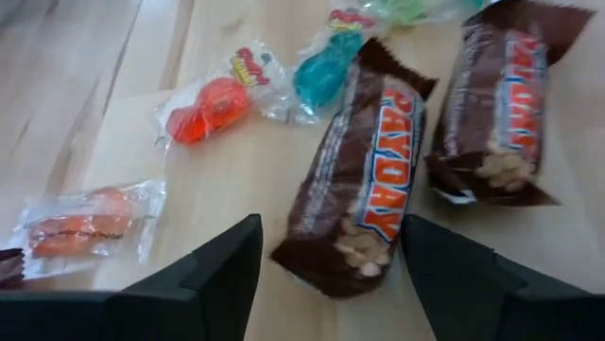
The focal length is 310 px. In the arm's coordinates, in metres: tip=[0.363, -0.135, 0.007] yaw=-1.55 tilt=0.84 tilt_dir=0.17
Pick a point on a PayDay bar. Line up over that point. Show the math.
PayDay bar: at (364, 185)
Spot straight below the gripper: (333, 226)
Error right in the image ≈ 0.011 m
Error up in the image ≈ 0.011 m
Image right, in the arm's axes = (cos(yaw), sin(yaw)) = (cos(-1.55), sin(-1.55)) = (0.021, -1.000)
Image up, in the arm's axes = (-sin(yaw), cos(yaw)) = (1.000, 0.021)
Move = error right × image right + error up × image up = 0.011 × (0.021, -1.000) + 0.011 × (1.000, 0.021) = (0.011, -0.011) m
Target = tip + move = (0.363, -0.135) + (0.011, -0.011) = (0.374, -0.146) m
Length of the move = √(0.011² + (-0.011)²) = 0.016 m
Lined up before moving (within 0.02 m)? 0.016 < 0.02, so yes
